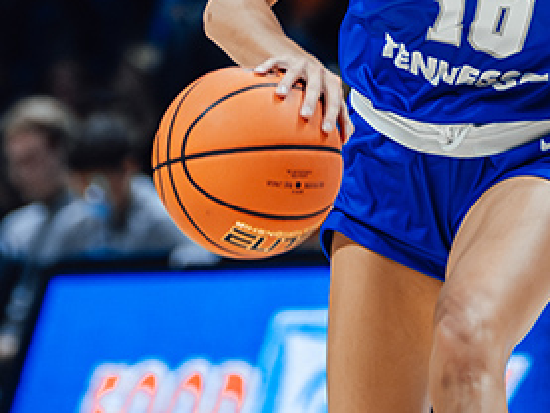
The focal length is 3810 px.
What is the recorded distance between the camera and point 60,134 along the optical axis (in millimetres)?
17465

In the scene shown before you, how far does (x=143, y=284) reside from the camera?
13.6m

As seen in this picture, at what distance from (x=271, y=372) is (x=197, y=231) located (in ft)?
15.9

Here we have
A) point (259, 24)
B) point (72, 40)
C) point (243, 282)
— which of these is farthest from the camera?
point (72, 40)

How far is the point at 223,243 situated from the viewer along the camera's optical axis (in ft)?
25.8

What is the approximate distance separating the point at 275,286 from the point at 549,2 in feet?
17.0

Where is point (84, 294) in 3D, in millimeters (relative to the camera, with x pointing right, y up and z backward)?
(-691, -320, -13868)

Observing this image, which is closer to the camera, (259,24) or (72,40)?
(259,24)

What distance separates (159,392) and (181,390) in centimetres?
12

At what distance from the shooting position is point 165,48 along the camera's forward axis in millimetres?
19048

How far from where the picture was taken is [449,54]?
310 inches

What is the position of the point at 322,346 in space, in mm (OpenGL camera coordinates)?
(157, -459, -12528)

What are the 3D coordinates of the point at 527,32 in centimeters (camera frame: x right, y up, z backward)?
(52, 36, -780)

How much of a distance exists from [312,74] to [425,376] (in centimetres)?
120

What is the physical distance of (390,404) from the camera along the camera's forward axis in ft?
26.4

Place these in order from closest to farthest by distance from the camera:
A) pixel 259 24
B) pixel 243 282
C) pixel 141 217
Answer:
pixel 259 24, pixel 243 282, pixel 141 217

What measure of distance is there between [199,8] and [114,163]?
319 cm

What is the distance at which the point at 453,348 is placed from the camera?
711 cm

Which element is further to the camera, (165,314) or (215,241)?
(165,314)

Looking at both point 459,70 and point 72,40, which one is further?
point 72,40

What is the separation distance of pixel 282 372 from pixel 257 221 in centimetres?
495

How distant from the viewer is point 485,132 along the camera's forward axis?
7941 mm

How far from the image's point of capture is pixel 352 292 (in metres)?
8.04
